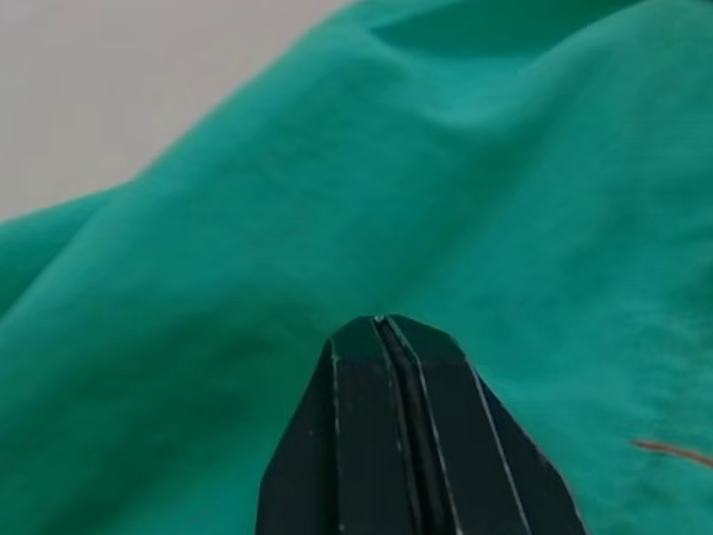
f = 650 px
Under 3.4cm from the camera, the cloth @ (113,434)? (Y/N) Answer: N.
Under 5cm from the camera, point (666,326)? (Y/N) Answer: N.
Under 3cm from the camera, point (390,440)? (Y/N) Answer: N.
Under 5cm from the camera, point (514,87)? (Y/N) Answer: N.
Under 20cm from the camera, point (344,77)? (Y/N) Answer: Y.
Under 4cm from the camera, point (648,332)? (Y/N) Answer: N.
